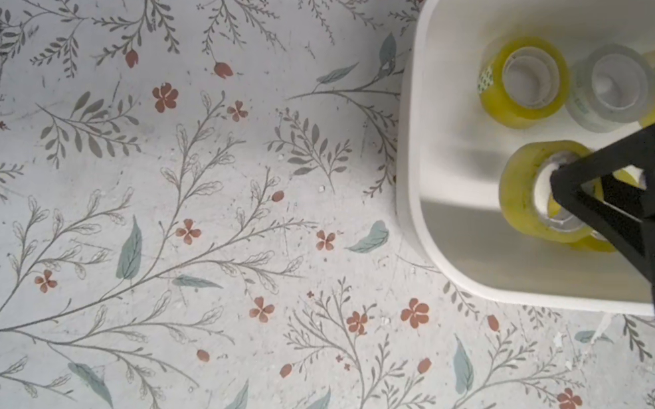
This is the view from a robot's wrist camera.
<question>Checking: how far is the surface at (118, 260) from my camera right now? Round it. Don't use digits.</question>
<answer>twenty-six centimetres</answer>
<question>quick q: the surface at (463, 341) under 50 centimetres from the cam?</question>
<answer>yes</answer>
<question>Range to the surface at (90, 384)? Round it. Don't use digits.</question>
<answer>twenty-five centimetres</answer>
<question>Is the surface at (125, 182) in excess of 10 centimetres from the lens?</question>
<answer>yes</answer>
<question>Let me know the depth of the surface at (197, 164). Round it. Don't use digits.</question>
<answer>twenty-seven centimetres</answer>
